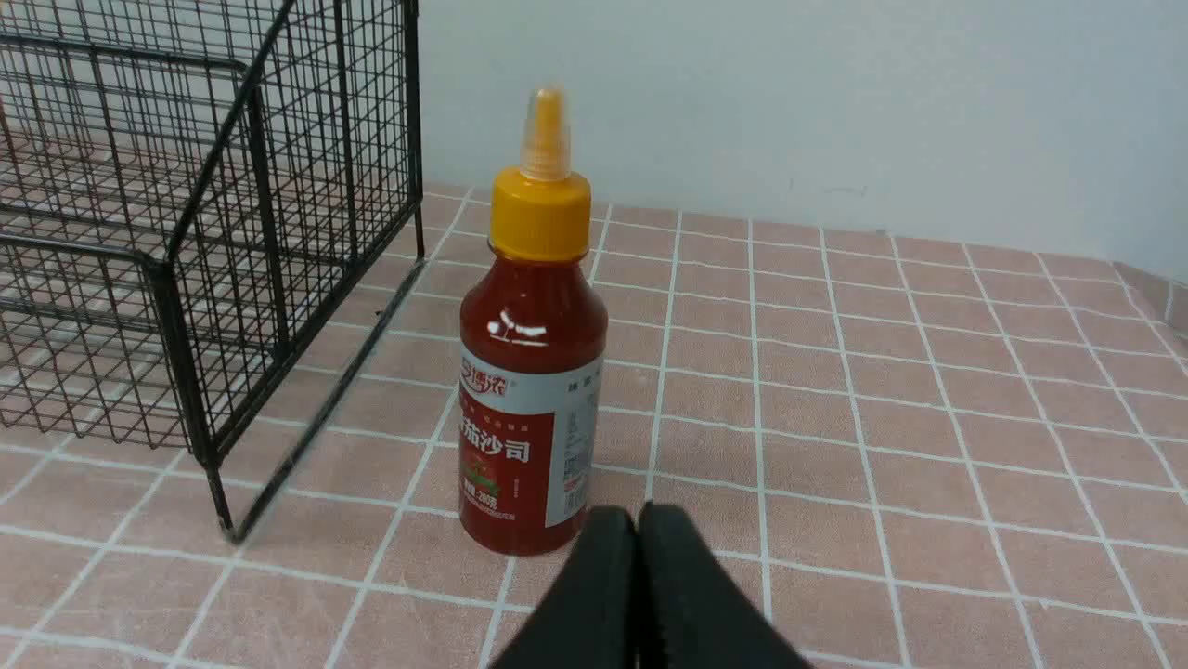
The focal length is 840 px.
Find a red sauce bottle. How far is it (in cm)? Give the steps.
Position in the image: (532, 371)
Opposite edges: (459, 322), (607, 324)
Apparent size = √((607 - 459)² + (324 - 322)²) = 148 px
Real size ≈ 4.9 cm
Distance from the camera = focal length · real size / apparent size = 840 · 4.9 / 148 = 27.8 cm
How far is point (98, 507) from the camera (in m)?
0.333
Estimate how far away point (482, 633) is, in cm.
29.8
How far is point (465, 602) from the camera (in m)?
0.309
